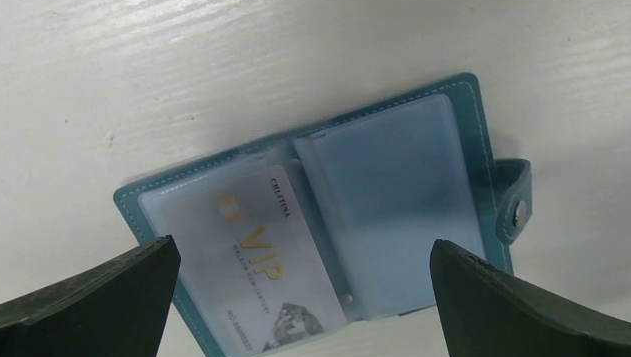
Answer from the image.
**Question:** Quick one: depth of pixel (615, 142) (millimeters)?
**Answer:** 182 millimeters.

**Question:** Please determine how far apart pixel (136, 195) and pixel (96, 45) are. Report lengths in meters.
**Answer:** 0.062 meters.

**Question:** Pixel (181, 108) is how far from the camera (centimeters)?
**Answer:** 17.8 centimeters.

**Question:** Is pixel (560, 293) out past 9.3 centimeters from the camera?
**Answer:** Yep.

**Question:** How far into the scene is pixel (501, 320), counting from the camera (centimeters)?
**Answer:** 9.0 centimeters.

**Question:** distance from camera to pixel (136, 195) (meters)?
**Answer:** 0.189 meters.

